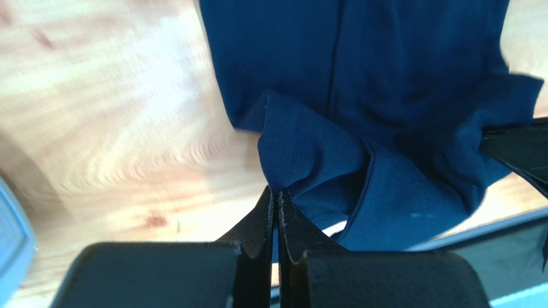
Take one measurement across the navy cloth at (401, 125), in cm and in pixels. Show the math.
Physical size ≈ 17.3 cm
Opposite edges: (233, 125), (527, 125)
Size in the image = 527 - 233 = 294 px
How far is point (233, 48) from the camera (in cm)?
17.6
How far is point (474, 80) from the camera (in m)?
0.21
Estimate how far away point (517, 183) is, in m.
0.28
